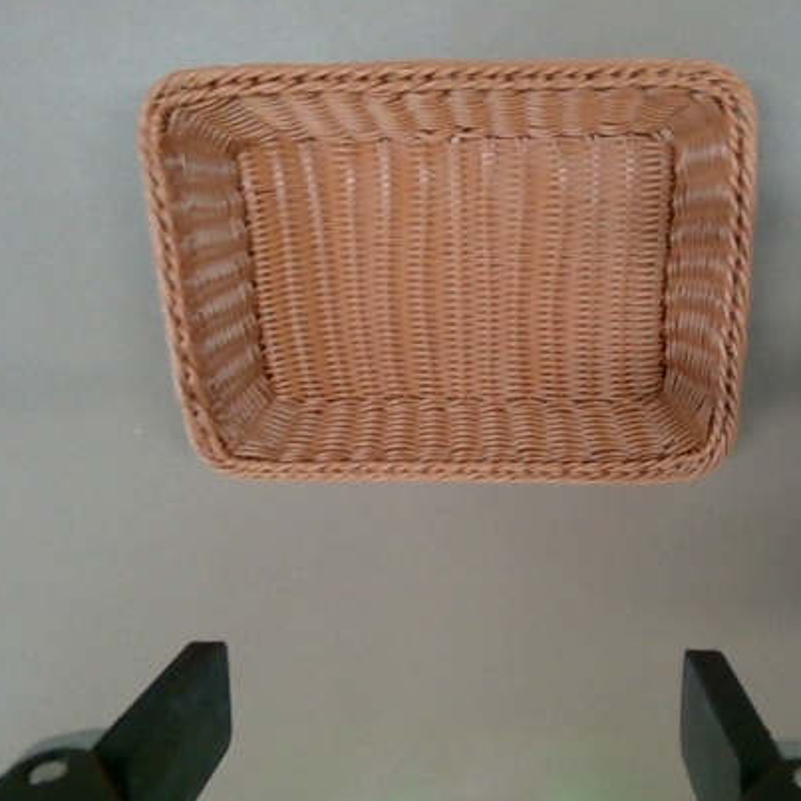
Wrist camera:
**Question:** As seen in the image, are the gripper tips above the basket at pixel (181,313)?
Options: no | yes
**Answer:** no

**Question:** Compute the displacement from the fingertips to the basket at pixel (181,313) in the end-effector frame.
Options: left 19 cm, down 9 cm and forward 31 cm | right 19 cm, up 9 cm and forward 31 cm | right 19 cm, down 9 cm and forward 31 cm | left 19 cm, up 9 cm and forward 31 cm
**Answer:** left 19 cm, up 9 cm and forward 31 cm

